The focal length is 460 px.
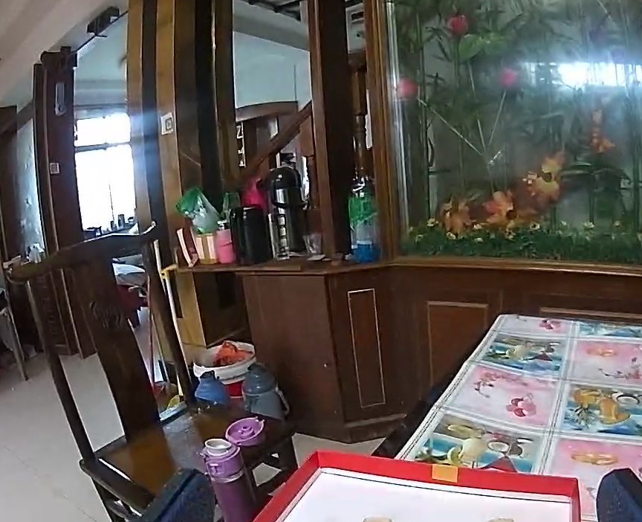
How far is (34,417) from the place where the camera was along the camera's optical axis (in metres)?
2.333

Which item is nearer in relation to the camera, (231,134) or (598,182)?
(598,182)

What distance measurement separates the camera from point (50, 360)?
3.045 ft

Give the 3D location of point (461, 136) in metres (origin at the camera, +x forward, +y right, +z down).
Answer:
(1.531, 0.474, -0.452)

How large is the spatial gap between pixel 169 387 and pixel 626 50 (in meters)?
2.425

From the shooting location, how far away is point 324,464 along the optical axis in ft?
1.414

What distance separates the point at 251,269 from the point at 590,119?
1.356 meters

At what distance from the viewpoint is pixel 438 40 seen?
1.500 m

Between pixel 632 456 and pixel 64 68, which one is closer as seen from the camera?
pixel 632 456

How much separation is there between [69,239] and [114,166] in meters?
1.936

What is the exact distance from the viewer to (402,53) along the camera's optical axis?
159.2cm

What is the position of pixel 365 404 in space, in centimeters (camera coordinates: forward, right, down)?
(176.4, 17.0, 57.2)

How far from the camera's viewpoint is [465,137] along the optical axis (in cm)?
152.2

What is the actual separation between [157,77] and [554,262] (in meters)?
1.951

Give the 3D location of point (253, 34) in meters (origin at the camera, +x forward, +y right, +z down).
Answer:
(4.119, -0.745, -2.236)

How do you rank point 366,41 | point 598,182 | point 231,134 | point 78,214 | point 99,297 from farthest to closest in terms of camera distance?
1. point 78,214
2. point 231,134
3. point 366,41
4. point 598,182
5. point 99,297

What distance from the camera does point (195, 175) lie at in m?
2.154

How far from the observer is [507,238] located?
1476 mm

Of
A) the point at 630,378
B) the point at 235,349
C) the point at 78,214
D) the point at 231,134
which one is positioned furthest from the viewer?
the point at 78,214

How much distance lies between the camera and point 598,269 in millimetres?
1265

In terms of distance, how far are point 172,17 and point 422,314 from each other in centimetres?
182.5

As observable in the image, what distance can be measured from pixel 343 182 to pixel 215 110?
0.903 meters

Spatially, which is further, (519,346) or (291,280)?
(291,280)
